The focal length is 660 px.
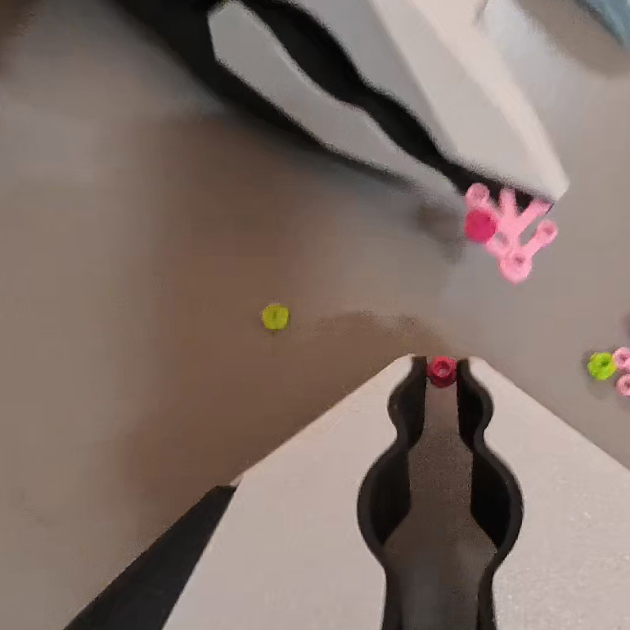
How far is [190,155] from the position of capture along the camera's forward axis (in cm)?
23.2

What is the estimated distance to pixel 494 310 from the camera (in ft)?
0.611

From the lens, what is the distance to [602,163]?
0.205 meters

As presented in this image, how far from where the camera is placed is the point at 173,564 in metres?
0.084

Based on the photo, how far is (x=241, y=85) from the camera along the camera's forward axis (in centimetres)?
20.4

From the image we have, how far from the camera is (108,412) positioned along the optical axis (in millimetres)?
192

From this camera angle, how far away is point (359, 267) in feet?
0.659
